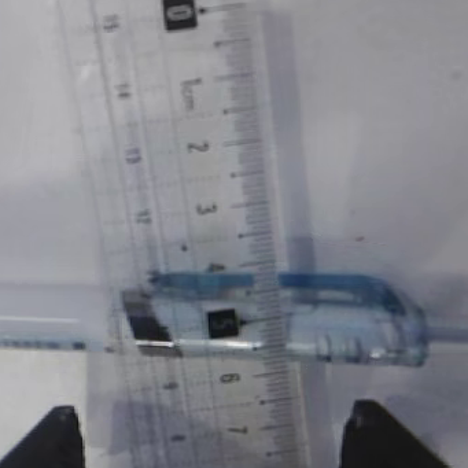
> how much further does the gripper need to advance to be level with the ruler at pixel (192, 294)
0.7 centimeters
